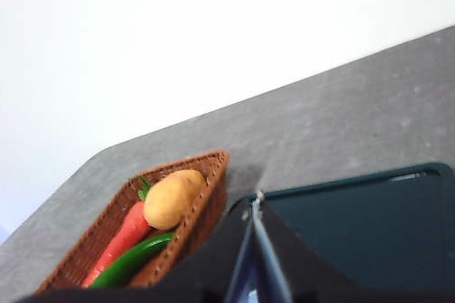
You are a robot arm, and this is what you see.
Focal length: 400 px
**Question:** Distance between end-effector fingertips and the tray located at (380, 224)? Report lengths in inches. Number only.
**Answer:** 11.4

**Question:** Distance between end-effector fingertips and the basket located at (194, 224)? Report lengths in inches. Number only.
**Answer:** 13.2

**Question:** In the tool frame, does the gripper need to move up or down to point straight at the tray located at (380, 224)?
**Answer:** down

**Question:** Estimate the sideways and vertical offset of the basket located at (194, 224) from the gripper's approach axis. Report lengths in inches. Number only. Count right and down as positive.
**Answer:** (-2.6, 7.2)

